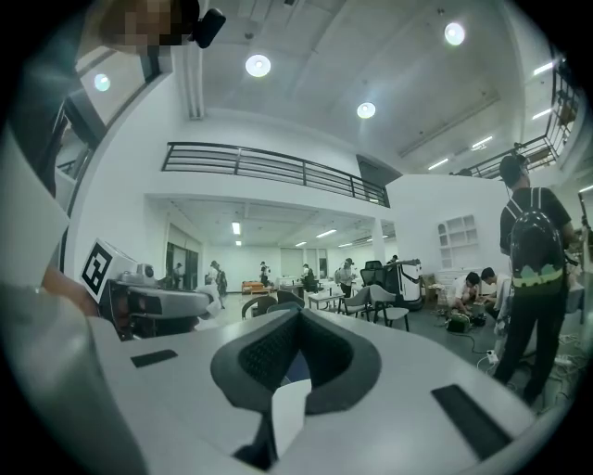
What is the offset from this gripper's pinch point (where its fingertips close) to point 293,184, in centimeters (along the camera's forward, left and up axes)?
(294.5, 11.7, 126.8)

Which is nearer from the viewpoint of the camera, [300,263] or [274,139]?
[274,139]

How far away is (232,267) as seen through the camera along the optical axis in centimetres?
616.7

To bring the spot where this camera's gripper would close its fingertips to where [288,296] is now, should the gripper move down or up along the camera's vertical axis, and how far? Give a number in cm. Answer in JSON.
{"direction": "down", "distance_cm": 78.4}

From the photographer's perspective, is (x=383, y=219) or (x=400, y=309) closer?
(x=400, y=309)

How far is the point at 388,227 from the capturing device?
5.886 m

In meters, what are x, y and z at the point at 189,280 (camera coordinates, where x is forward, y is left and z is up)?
(4.958, 4.678, -1.839)

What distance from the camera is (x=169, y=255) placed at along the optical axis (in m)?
3.398

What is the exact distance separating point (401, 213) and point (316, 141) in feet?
12.553

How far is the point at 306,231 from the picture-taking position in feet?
18.882

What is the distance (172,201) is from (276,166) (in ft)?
9.481

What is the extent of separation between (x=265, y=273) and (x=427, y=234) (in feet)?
21.726

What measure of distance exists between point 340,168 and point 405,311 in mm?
4352

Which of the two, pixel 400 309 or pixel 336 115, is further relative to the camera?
pixel 336 115

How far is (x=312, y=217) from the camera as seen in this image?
4.396 metres

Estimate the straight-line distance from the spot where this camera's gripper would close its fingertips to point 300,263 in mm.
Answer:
7090

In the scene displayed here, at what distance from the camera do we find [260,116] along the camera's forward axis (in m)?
3.367

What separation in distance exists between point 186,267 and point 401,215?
8.360 meters

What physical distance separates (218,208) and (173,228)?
1.913 m

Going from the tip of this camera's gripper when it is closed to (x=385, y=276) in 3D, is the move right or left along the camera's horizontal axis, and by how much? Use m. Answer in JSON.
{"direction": "right", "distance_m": 1.839}

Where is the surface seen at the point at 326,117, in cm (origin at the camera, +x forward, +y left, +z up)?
(399.7, -98.5, 425.6)

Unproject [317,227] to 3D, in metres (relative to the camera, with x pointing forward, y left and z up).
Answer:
(5.399, -0.726, 0.387)

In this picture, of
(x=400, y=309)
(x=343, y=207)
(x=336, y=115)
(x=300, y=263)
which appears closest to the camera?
(x=400, y=309)

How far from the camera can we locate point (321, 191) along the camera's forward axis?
10.892 feet

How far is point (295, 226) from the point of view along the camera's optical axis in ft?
16.995

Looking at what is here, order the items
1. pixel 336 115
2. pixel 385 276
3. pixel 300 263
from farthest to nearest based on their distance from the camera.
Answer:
pixel 300 263
pixel 336 115
pixel 385 276

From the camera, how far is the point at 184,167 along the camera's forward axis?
2.466 m
